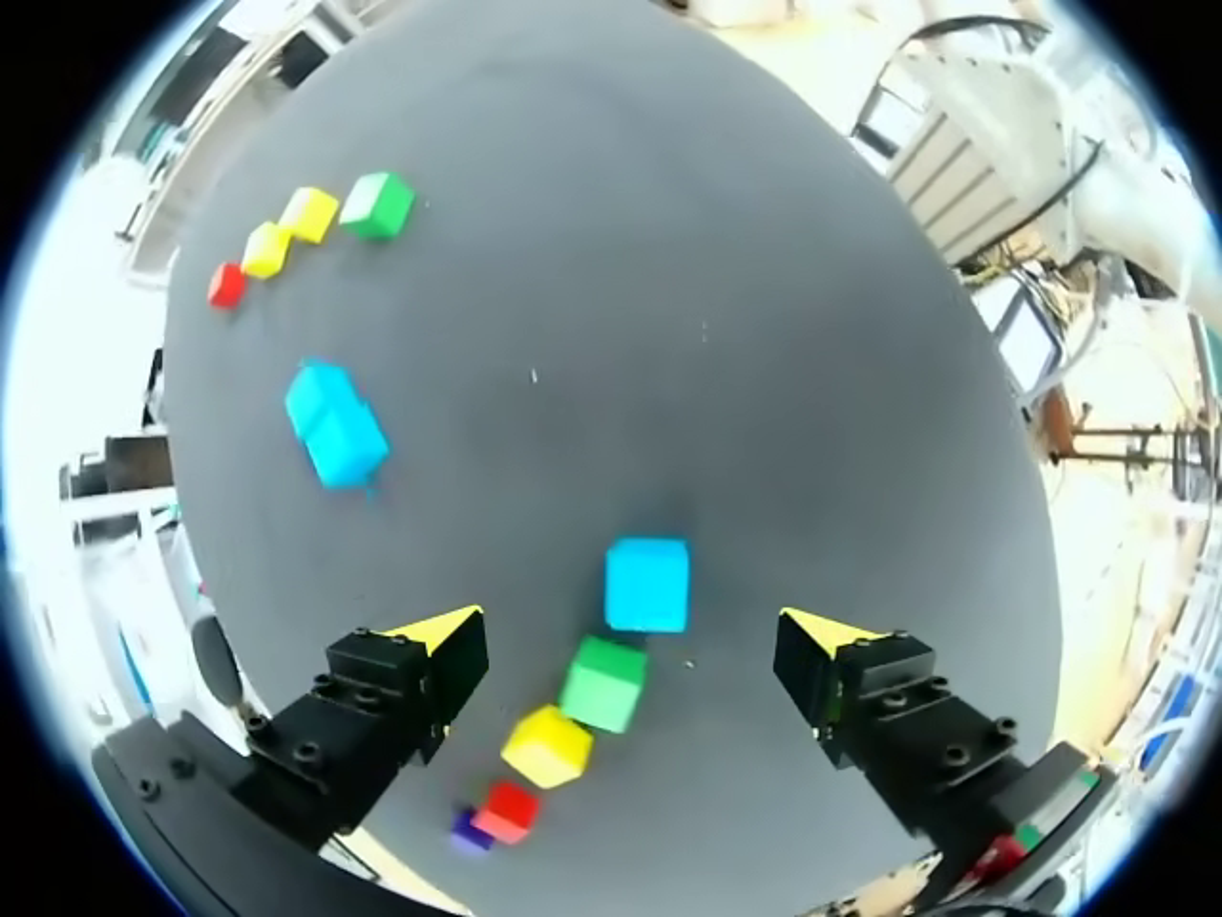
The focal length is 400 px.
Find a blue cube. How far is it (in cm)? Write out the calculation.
Location: (648, 581)
Endpoints: (604, 585), (690, 585)
Span in the image = 690 − 604 = 86 px
Actual span ≈ 3.2 cm
Depth = focal length × actual span ÷ span in the image = 400 × 3.2 ÷ 86 = 14.9 cm
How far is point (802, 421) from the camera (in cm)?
16.2
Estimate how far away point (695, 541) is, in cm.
17.0
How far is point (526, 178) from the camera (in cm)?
17.0
